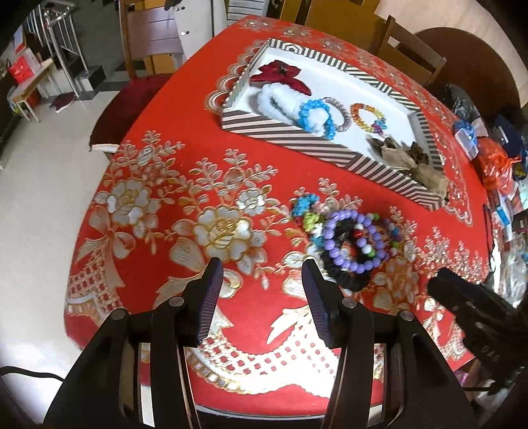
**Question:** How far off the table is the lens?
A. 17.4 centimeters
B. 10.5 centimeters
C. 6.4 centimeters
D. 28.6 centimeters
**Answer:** A

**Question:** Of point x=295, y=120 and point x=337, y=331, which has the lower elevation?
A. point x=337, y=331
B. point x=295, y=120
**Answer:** B

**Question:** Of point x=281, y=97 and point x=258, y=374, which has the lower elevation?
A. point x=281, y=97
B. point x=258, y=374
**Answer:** B

